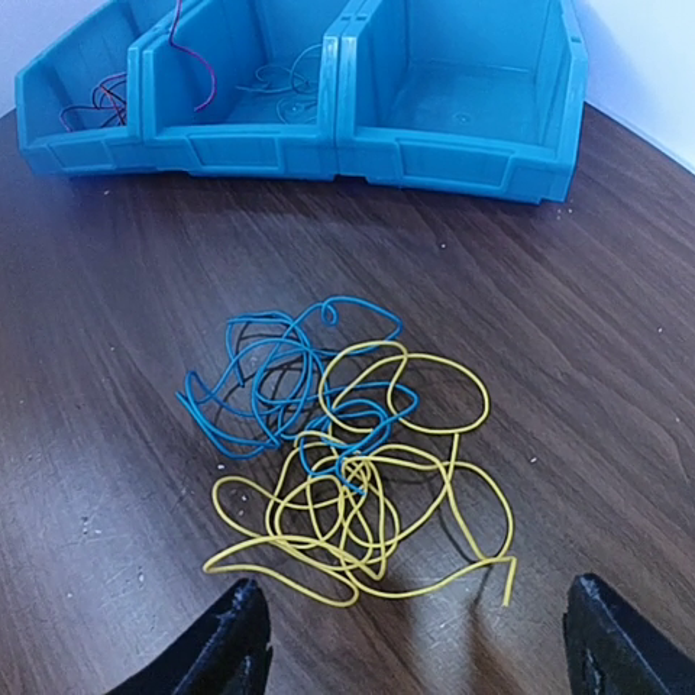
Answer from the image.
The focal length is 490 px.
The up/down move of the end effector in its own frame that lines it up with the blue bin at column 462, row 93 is thirteen centimetres up.
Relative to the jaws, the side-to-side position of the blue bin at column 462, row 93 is five centimetres to the right.
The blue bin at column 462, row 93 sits forty-one centimetres from the camera.
